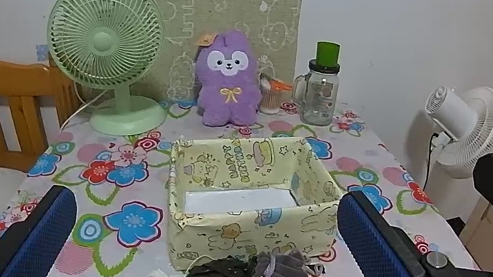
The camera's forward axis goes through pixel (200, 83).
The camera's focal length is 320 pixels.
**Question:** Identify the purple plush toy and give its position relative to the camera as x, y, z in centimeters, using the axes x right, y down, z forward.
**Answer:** (4.5, -7.1, 68.8)

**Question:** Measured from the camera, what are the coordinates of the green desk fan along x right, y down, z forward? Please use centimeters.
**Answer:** (-16.9, -13.1, 51.1)

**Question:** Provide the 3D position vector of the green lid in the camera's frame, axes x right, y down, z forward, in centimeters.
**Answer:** (25.7, -10.5, 63.7)

